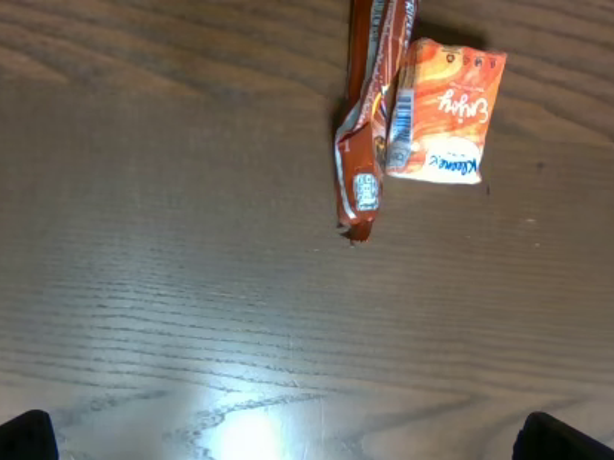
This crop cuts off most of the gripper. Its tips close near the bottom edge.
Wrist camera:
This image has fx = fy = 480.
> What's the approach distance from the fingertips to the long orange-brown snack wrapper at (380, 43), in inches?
Along the gripper's pointing direction, the long orange-brown snack wrapper at (380, 43) lies ahead of the fingertips by 7.9 in.
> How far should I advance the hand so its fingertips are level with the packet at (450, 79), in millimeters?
The along-axis distance from the fingertips to the packet at (450, 79) works out to 205 mm.
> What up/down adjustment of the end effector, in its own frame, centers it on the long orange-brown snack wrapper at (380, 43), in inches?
The gripper's vertical error to the long orange-brown snack wrapper at (380, 43), expressed in its own frame, is 2.6 in up.
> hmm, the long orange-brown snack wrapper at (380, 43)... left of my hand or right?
To grasp the long orange-brown snack wrapper at (380, 43), the jaws have to slide right.
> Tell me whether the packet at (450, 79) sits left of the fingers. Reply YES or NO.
NO.
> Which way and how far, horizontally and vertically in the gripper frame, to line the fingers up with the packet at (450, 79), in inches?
The in-plane displacement from the gripper axis to the packet at (450, 79) amounts to 3.5 in right and 2.0 in up.
